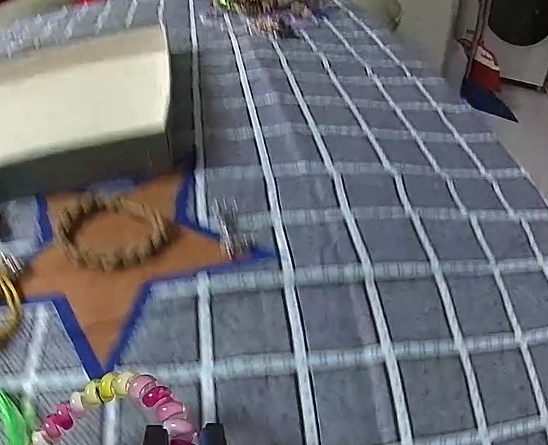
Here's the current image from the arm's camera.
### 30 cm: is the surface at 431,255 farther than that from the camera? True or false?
False.

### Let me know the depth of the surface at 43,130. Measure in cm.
Approx. 29.8 cm.

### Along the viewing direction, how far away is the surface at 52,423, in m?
Approx. 0.116 m.

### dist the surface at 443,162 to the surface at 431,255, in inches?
Approx. 3.8 in.

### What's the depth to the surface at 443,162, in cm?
Approx. 28.8 cm.

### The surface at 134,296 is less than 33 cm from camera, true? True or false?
True.

